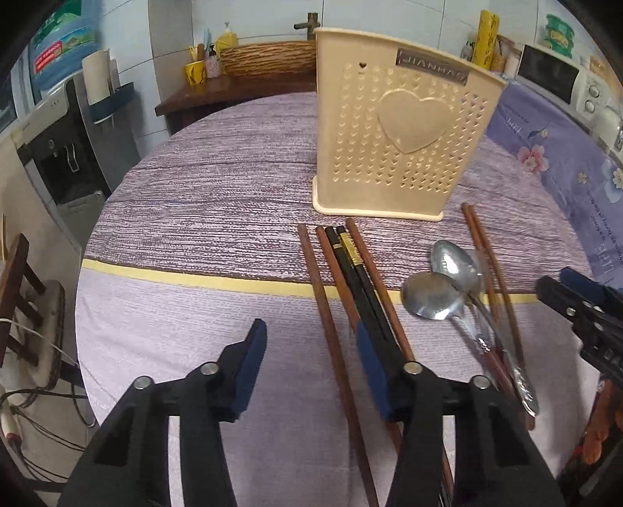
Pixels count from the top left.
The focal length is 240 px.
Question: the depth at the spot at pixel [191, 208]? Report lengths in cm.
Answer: About 21.3cm from the camera.

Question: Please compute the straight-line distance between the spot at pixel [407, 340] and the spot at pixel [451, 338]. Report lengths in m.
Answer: 0.037m

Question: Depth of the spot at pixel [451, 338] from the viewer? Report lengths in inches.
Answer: Looks like 5.7in.

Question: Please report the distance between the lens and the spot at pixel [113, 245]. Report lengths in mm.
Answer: Somewhere near 185mm.

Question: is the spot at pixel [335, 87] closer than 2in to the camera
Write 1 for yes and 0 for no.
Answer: 0

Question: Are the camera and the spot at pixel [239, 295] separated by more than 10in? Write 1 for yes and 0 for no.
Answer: 0

